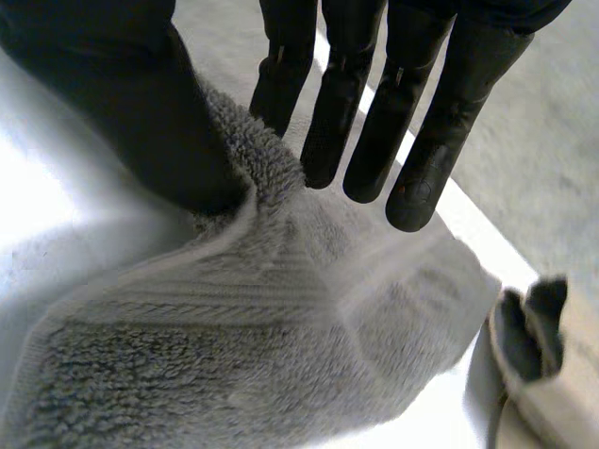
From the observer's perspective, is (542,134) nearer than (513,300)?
No

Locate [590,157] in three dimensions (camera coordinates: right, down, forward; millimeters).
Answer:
(380, -88, 483)

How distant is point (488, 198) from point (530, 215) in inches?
2.40

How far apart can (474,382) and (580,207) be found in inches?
15.30

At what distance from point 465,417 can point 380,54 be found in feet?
1.761

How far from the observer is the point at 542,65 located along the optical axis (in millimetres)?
486

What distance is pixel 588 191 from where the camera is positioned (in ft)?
1.619

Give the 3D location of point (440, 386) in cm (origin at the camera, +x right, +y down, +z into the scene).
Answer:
(8.4, 9.7, 22.3)

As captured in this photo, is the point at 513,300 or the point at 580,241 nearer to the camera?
the point at 513,300

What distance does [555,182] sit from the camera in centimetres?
51.0

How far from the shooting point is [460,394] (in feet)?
0.756

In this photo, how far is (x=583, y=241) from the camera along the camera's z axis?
1.672 feet

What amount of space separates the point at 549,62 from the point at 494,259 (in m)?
0.272

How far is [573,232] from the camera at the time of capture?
51.4 cm

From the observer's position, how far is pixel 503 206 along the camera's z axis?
0.552 m

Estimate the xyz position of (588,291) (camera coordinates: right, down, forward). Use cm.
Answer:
(40.5, 9.5, 52.1)

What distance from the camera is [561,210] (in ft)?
1.687

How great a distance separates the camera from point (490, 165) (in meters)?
0.548

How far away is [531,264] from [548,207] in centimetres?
8.8

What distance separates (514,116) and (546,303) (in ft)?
1.111
